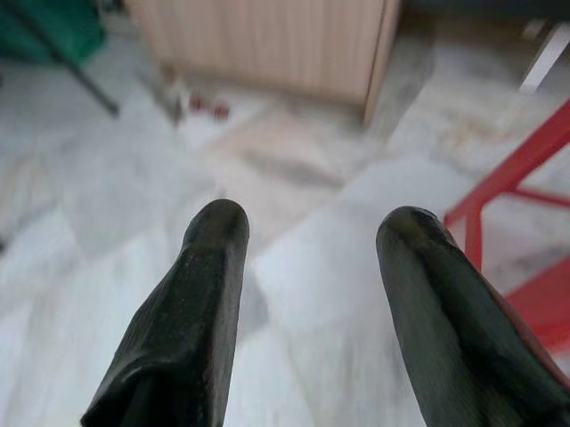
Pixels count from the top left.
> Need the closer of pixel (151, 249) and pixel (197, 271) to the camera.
pixel (197, 271)
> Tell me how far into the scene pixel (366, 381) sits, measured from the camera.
around 629 mm
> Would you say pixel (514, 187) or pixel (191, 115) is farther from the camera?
pixel (191, 115)
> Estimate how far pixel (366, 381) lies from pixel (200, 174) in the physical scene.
around 573 mm
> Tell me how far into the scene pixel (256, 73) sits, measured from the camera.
around 878 mm
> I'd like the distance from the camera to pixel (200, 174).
around 866 mm
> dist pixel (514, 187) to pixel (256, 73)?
around 614 mm
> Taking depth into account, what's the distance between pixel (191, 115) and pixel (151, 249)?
around 391 mm
